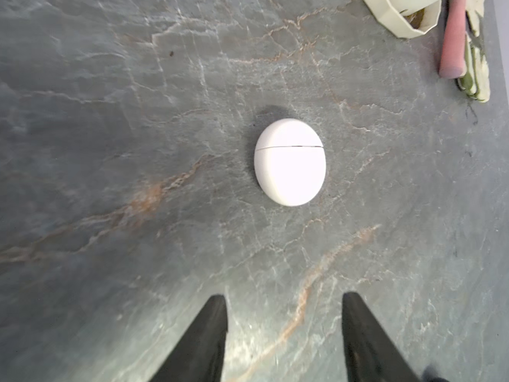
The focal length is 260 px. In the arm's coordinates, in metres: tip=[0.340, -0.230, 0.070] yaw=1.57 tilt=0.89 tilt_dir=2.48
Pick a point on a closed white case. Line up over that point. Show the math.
Closed white case: at (291, 162)
Going straight down, the gripper lands at: (219, 282)
Error right in the picture ≈ 0.031 m
Error up in the picture ≈ 0.061 m
Picture right, in the arm's axes = (cos(yaw), sin(yaw)) = (cos(1.57), sin(1.57)) = (0.001, 1.000)
Picture up, in the arm's axes = (-sin(yaw), cos(yaw)) = (-1.000, 0.001)
Move = error right · picture right + error up · picture up = 0.031 · (0.001, 1.000) + 0.061 · (-1.000, 0.001) = (-0.061, 0.031) m
Target = tip + move = (0.340, -0.230) + (-0.061, 0.031) = (0.279, -0.199) m
Length of the move = √((-0.061)² + 0.031²) = 0.068 m
Already lined up (within 0.02 m)? 0.068 ≥ 0.02, so no
